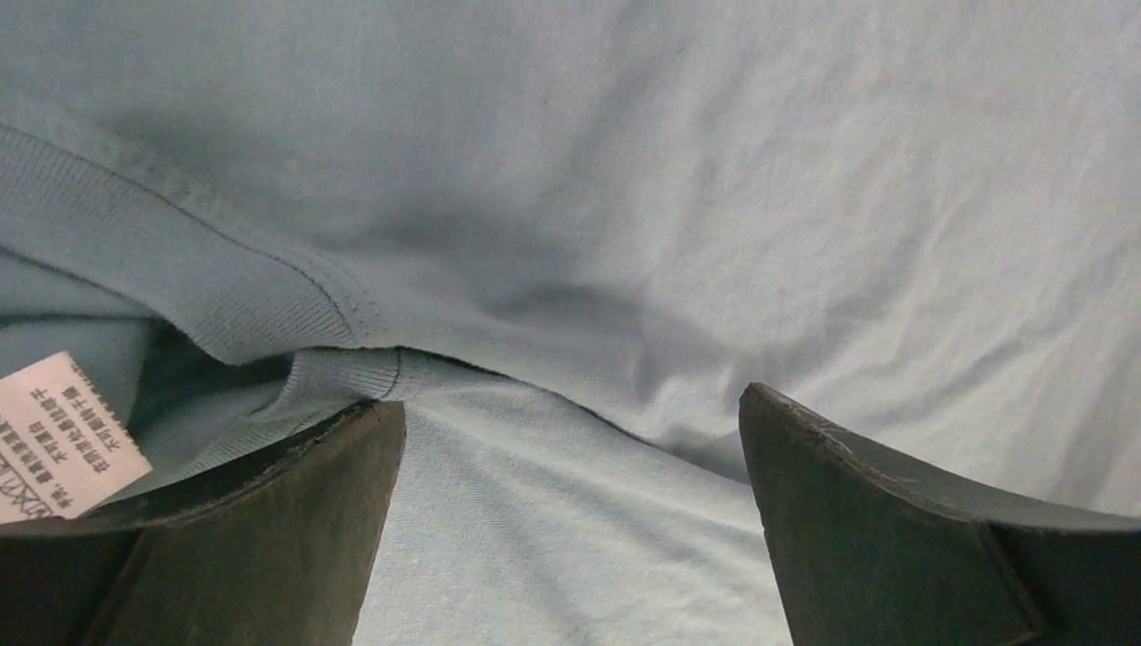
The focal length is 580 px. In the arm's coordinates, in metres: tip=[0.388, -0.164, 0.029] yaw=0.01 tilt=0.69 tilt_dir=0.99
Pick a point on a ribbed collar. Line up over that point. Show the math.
Ribbed collar: at (202, 276)
Where the gripper would land: (542, 373)
Gap right in the image ≈ -0.077 m
Gap up in the image ≈ 0.037 m
Image right, in the arm's axes = (cos(yaw), sin(yaw)) = (cos(0.01), sin(0.01)) = (1.000, 0.010)
Image up, in the arm's axes = (-sin(yaw), cos(yaw)) = (-0.010, 1.000)
Move = gap right × image right + gap up × image up = -0.077 × (1.000, 0.010) + 0.037 × (-0.010, 1.000) = (-0.077, 0.036) m
Target = tip + move = (0.388, -0.164) + (-0.077, 0.036) = (0.311, -0.128) m
Distance to move = √((-0.077)² + 0.036²) = 0.085 m
Lined up to begin with (within 0.02 m)? 0.085 ≥ 0.02, so no
